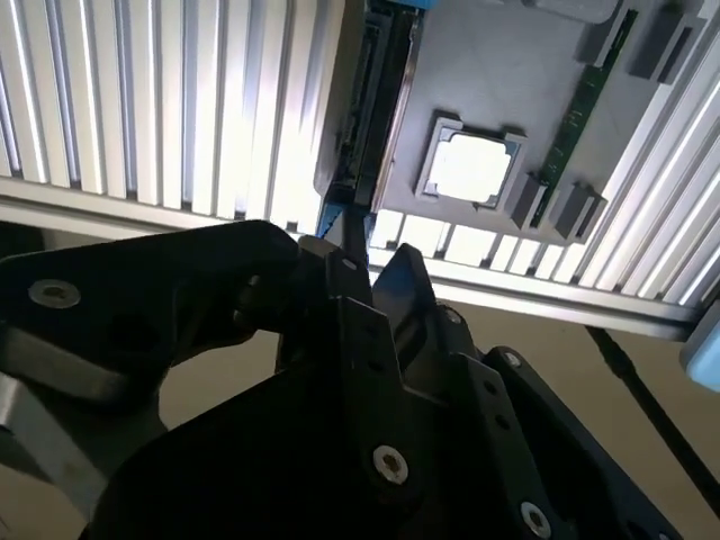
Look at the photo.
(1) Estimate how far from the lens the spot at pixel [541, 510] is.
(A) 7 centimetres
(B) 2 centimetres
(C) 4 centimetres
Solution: (A)
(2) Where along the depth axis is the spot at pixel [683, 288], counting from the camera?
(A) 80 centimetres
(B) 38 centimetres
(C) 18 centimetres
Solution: (B)
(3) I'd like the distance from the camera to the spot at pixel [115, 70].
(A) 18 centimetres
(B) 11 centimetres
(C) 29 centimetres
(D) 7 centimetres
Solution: (C)
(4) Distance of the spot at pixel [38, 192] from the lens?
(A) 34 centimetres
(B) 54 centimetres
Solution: (A)
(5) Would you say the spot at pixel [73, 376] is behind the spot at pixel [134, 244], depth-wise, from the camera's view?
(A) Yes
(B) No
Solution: (B)
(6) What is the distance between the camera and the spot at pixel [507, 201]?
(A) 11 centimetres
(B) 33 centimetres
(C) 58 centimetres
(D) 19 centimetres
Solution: (B)
